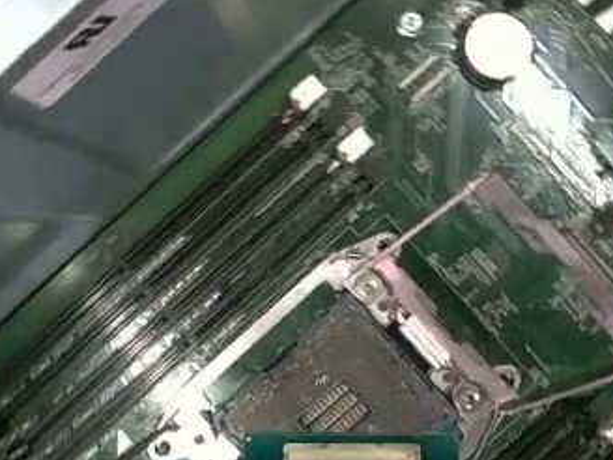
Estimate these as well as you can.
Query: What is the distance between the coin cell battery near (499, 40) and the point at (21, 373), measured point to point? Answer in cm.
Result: 18.0 centimeters.
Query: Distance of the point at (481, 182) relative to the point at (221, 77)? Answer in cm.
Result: 8.8 centimeters.
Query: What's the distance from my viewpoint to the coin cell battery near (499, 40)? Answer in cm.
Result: 22.7 centimeters.
